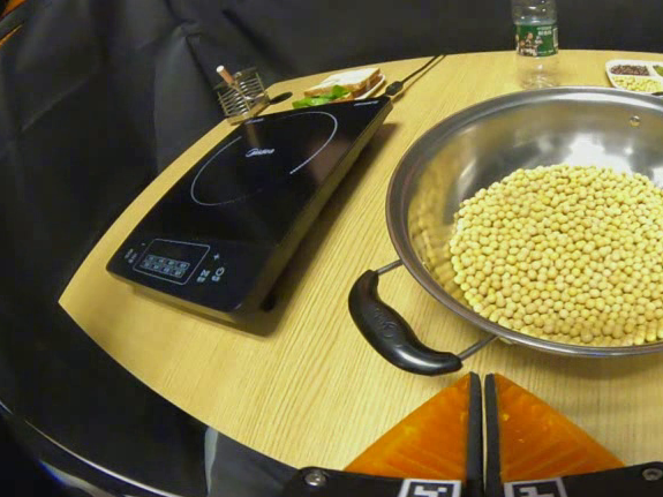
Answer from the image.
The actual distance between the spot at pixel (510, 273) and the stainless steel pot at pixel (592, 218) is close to 0.085 metres.
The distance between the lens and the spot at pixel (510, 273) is 0.226 metres.
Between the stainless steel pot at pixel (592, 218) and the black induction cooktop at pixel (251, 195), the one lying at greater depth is the black induction cooktop.
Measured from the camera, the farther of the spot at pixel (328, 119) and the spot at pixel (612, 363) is the spot at pixel (328, 119).
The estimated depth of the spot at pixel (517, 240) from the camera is 0.241 metres.
